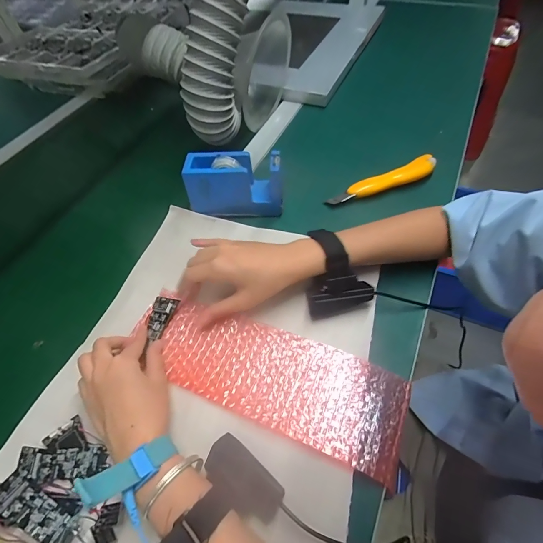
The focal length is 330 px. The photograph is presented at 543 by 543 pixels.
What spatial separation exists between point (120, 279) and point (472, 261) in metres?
0.530

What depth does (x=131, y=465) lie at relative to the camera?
245 mm

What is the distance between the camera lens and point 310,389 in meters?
0.325

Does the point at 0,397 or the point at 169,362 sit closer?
the point at 169,362

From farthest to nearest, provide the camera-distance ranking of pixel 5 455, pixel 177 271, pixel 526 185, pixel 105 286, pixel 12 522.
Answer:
pixel 526 185 → pixel 105 286 → pixel 177 271 → pixel 5 455 → pixel 12 522

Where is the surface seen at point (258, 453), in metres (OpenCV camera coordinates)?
(-0.012, 0.169, 0.302)

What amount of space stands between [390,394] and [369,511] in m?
0.099

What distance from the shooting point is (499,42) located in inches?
53.19

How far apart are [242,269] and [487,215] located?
250 mm

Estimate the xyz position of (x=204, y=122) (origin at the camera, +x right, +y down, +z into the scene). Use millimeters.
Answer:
(-92, -205, 451)

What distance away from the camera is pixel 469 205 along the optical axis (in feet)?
1.146

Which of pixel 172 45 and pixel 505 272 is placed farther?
pixel 172 45

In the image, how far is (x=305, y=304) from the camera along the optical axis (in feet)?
1.224

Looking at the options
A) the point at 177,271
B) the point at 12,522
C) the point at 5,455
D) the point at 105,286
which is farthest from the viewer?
the point at 105,286

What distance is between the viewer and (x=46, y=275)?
0.529m

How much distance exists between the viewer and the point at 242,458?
285 mm

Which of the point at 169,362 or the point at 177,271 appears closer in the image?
the point at 169,362

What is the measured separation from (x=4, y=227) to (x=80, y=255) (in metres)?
0.118

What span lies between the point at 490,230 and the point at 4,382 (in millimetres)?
638

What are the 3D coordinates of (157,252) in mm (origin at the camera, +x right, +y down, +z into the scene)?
(-153, -25, 438)

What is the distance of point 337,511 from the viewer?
0.897 ft

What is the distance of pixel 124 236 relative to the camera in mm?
571

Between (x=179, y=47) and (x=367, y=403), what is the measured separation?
1.677 ft
